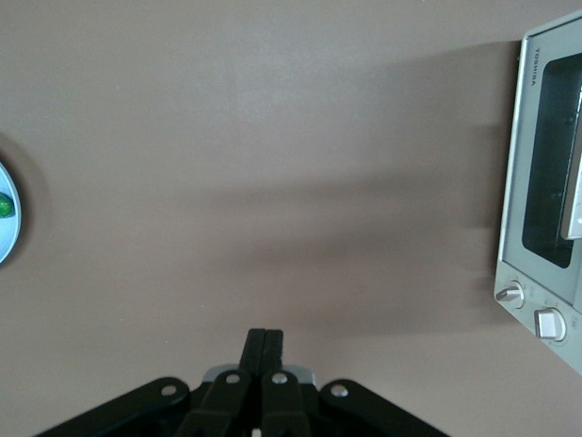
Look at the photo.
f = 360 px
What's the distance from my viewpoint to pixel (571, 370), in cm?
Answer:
around 59.6 cm
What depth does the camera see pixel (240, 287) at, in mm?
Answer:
around 561 mm
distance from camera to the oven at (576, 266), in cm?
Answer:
around 36.7 cm
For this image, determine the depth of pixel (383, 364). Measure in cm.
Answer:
around 59.4 cm
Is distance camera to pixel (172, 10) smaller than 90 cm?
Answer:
yes
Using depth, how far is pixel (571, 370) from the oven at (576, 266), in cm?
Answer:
around 35.2 cm
